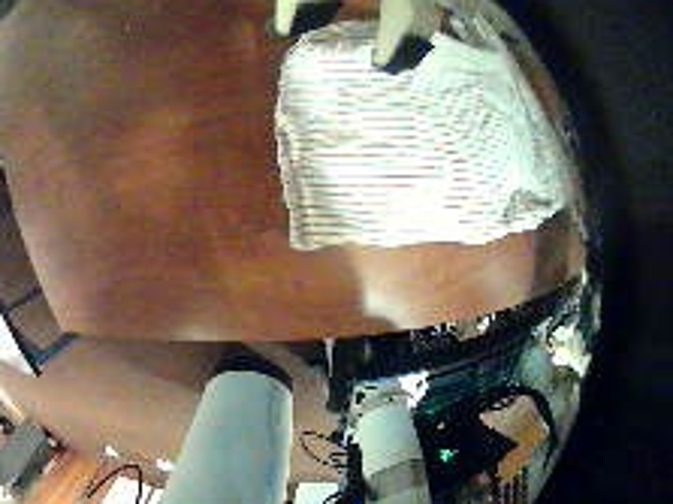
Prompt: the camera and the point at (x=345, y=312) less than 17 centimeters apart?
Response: no

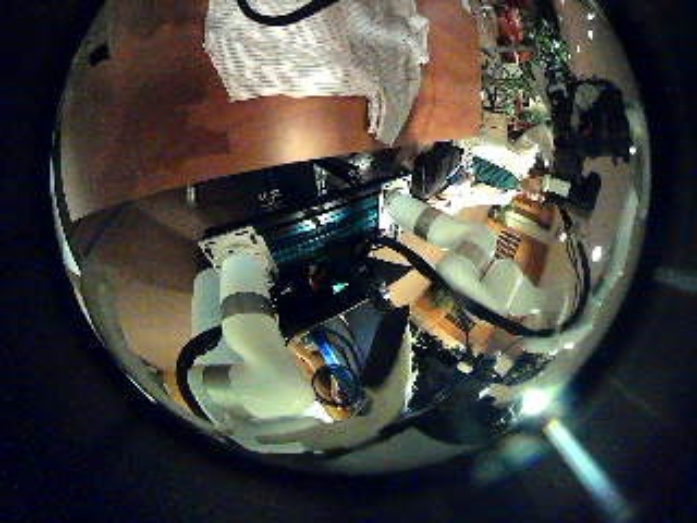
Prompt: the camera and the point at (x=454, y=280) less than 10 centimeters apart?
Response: no

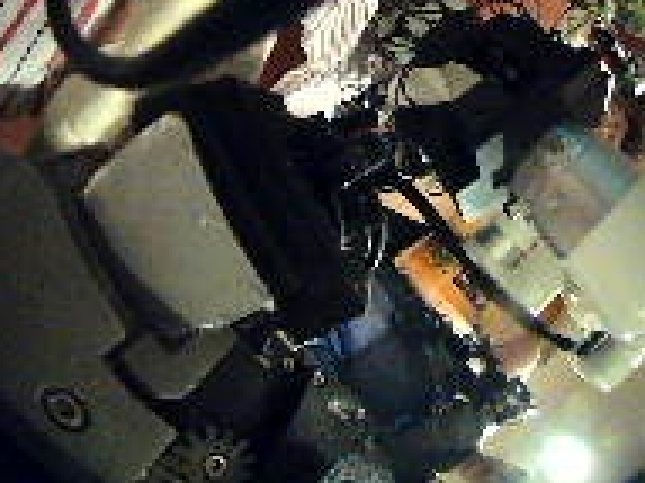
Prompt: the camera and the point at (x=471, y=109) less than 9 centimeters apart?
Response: no

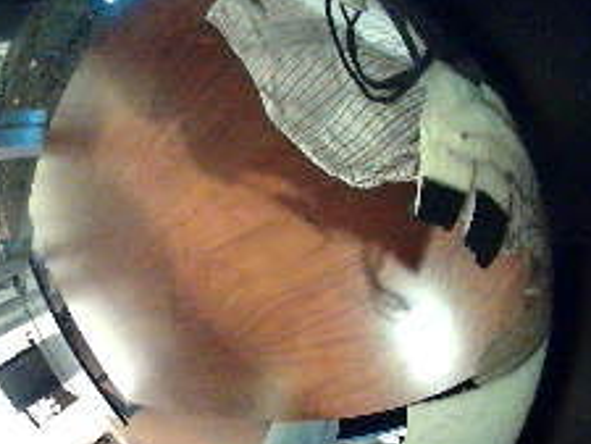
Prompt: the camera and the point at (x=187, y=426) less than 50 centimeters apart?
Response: no

